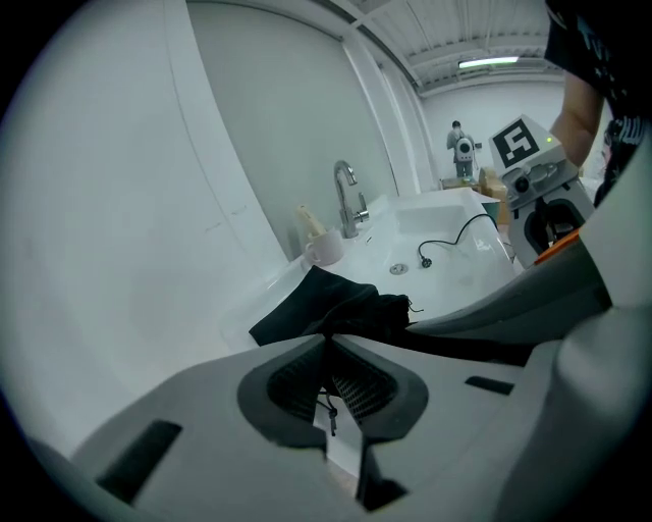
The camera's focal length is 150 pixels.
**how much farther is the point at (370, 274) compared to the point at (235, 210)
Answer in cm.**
18.8 cm

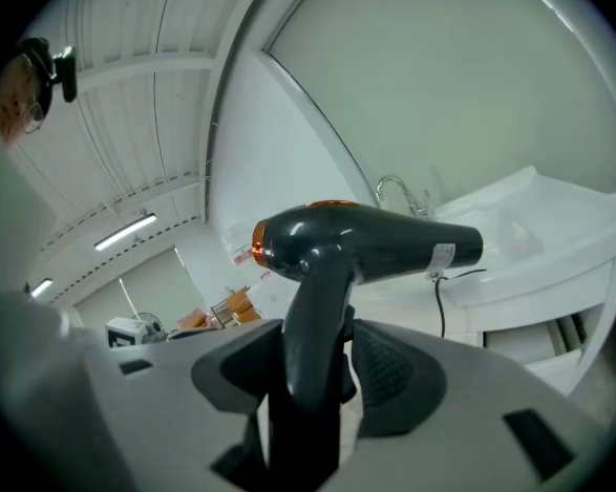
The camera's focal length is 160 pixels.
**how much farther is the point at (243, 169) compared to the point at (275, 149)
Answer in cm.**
42.3 cm

